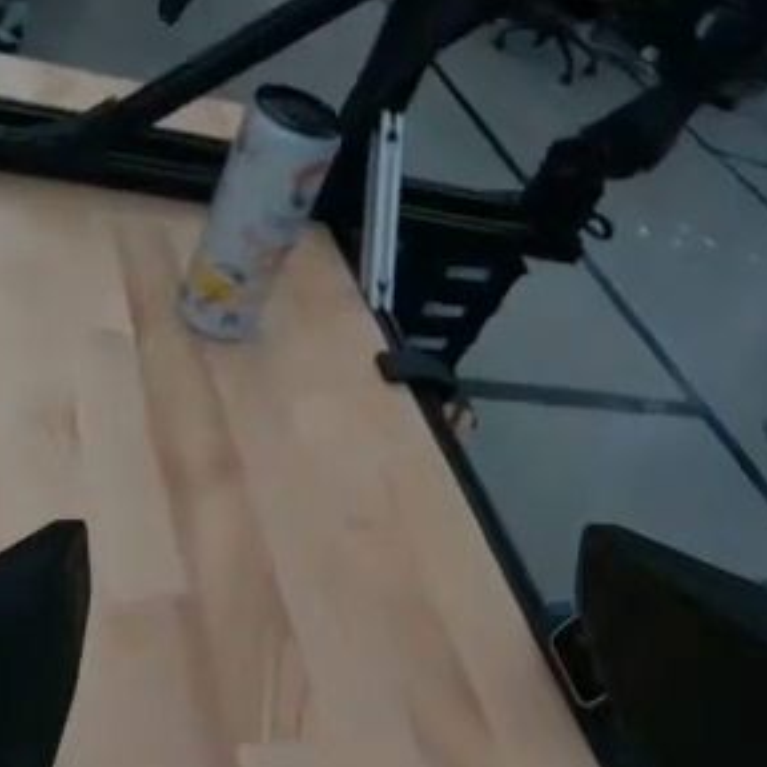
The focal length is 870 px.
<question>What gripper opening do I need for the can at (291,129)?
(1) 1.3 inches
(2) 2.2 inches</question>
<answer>2</answer>
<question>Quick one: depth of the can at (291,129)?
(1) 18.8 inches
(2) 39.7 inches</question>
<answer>1</answer>
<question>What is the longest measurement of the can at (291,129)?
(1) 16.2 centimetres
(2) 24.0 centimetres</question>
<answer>1</answer>
